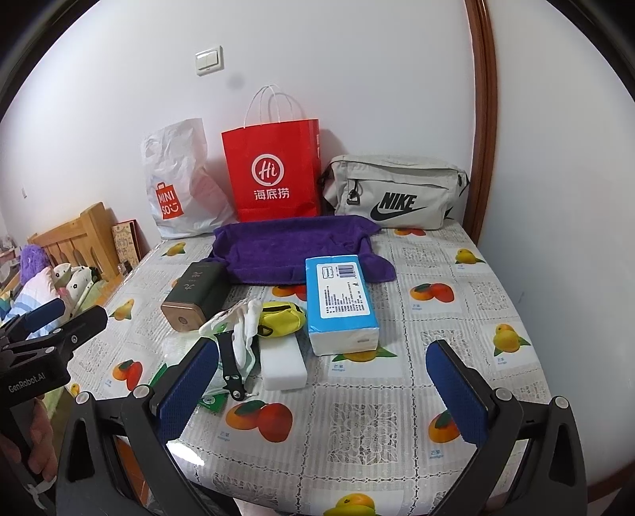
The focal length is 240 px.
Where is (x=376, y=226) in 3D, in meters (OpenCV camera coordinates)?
(0.130, -0.104, 0.575)

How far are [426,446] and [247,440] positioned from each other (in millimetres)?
205

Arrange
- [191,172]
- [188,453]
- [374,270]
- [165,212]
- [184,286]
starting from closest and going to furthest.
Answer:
[188,453] < [184,286] < [374,270] < [191,172] < [165,212]

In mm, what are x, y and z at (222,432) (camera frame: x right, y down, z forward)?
(-120, 194, 228)

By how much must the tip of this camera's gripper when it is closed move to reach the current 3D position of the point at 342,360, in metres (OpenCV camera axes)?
(0.026, 0.085, 0.184)

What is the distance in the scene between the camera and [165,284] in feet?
1.53

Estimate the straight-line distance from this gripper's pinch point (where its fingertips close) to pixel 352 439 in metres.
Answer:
0.18

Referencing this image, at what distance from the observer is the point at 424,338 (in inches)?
13.02

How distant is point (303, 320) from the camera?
0.31 metres

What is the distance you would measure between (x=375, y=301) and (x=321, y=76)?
23.57 inches

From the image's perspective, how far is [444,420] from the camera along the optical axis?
226 mm

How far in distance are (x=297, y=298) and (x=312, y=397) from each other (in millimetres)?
183

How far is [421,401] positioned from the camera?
252 mm

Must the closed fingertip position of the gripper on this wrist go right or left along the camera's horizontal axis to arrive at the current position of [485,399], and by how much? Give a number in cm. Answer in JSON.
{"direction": "right", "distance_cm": 5.4}

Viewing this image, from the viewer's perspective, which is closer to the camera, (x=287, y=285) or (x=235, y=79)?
(x=287, y=285)

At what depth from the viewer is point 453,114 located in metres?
0.53

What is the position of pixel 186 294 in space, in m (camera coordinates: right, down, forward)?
(-0.216, 0.039, 0.343)

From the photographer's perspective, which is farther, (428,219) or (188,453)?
(428,219)

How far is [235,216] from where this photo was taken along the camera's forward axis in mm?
668

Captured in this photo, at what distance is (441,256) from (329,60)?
0.59 m

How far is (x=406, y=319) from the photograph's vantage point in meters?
0.36

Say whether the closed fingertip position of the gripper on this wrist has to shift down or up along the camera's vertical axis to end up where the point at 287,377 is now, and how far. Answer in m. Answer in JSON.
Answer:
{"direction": "down", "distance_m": 0.090}

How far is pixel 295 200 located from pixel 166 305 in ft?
1.32

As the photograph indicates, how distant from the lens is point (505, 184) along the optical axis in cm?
51.0

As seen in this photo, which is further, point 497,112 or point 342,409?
point 497,112

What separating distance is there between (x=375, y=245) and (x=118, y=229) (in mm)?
1031

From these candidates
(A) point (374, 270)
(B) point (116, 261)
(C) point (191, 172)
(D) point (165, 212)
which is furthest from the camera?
(B) point (116, 261)
